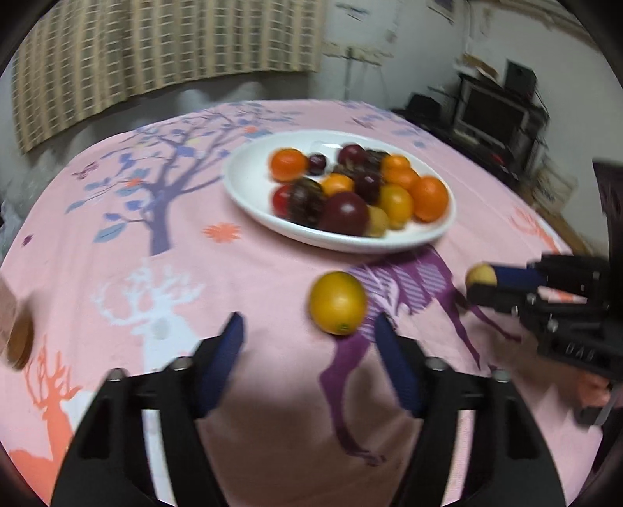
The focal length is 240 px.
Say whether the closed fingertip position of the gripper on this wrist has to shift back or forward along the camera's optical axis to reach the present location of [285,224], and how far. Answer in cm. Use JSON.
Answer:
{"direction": "forward", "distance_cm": 3.2}

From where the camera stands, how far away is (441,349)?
14.1 centimetres

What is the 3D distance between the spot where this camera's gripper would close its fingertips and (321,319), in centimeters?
0.9

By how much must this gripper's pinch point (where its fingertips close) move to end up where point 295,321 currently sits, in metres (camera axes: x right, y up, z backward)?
(-0.008, -0.007, -0.022)

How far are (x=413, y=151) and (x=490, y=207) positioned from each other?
173 mm

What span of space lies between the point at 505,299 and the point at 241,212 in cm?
23.0

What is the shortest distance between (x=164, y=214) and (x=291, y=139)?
0.658 ft

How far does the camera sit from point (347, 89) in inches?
39.35

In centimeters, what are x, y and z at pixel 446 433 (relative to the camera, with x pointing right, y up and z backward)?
(3.6, -4.6, -4.2)

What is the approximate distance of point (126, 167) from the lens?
0.291 m

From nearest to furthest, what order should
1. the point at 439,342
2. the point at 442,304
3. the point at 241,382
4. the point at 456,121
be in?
1. the point at 241,382
2. the point at 439,342
3. the point at 442,304
4. the point at 456,121

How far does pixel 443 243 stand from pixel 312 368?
0.180 metres

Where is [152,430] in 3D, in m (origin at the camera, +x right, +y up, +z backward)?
(-0.090, -0.100, -0.088)

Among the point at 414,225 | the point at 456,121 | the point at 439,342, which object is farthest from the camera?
the point at 456,121

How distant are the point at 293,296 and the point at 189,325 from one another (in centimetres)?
7.5

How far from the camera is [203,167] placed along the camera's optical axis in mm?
292

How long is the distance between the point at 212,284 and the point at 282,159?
15.1 cm

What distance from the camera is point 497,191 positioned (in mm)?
312

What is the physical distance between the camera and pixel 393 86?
3.430 ft

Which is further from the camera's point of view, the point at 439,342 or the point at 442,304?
the point at 442,304

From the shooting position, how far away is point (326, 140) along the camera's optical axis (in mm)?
329

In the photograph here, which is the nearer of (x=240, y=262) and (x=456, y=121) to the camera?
(x=240, y=262)

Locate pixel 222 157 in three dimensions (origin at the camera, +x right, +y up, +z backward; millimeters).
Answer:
(-126, 146, -316)

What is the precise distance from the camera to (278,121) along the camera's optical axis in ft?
1.465

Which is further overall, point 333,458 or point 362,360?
point 362,360

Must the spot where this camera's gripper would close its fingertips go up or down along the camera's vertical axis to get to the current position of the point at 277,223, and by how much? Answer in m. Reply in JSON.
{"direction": "up", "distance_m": 0.058}

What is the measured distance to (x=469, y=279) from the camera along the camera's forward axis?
144 mm
